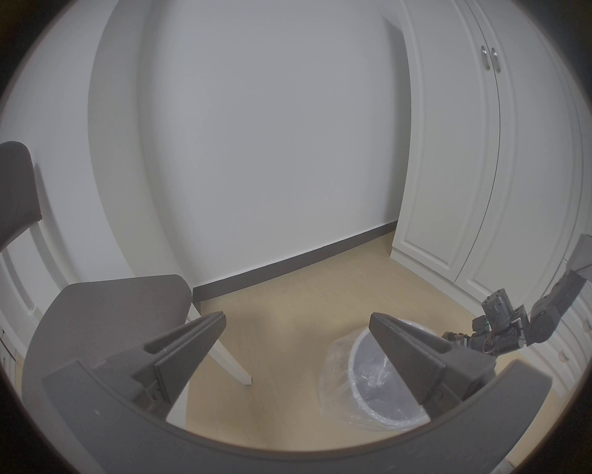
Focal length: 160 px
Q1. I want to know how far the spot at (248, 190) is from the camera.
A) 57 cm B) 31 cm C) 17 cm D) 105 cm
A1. A

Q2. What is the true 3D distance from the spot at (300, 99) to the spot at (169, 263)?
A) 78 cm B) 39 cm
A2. A

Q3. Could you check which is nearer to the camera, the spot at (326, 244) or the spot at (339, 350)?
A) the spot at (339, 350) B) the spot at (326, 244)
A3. A

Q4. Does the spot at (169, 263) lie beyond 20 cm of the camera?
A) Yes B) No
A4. A

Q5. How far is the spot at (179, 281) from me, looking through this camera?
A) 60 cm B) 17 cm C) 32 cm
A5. B

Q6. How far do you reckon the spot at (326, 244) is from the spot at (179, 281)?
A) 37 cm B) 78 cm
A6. B

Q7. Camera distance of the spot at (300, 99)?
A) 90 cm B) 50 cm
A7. B

